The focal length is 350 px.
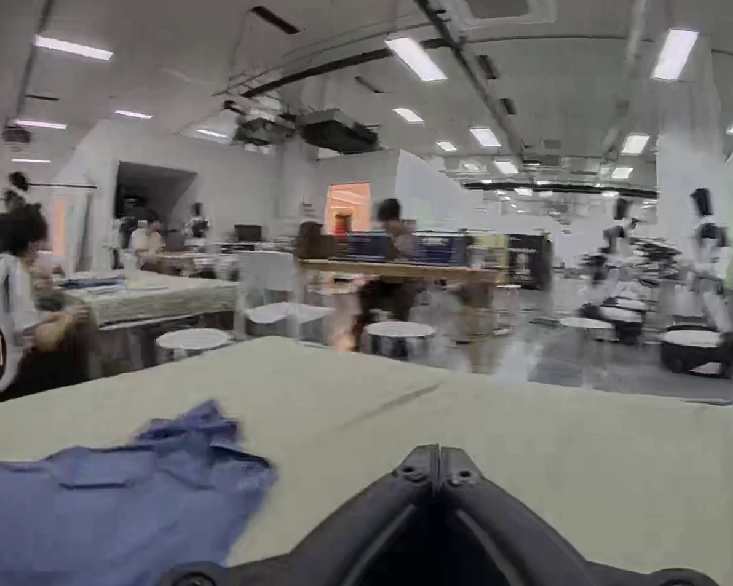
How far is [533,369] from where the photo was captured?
2.413 metres

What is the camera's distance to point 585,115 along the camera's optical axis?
605.8 centimetres

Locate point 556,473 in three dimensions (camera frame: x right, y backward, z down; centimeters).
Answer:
(29.3, -45.8, 29.7)

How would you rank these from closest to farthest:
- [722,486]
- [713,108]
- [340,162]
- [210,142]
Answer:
1. [722,486]
2. [713,108]
3. [210,142]
4. [340,162]

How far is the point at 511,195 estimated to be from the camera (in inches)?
287.95

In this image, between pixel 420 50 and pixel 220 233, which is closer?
pixel 420 50

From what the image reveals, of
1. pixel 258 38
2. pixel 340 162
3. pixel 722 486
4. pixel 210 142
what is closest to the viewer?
pixel 722 486

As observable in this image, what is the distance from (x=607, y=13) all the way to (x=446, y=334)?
5541 mm

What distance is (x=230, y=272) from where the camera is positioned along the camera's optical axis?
2.898m

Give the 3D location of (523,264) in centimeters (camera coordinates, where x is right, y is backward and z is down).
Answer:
(324.8, -678.7, -60.7)

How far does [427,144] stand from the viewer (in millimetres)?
7831

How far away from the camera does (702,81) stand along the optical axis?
3.073m

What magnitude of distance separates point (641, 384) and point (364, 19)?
6.400 m

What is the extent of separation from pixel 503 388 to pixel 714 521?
2.015 ft

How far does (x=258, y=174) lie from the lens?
294.02 inches

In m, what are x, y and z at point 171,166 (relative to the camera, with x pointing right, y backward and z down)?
(-3.914, -6.016, -2.377)

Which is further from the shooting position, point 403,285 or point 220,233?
point 220,233

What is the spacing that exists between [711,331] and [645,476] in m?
2.672

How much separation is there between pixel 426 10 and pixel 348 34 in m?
2.755

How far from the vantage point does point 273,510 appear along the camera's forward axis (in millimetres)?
414

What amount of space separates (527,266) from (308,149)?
5569 mm

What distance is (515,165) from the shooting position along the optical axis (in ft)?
23.968

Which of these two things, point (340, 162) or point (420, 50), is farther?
point (340, 162)
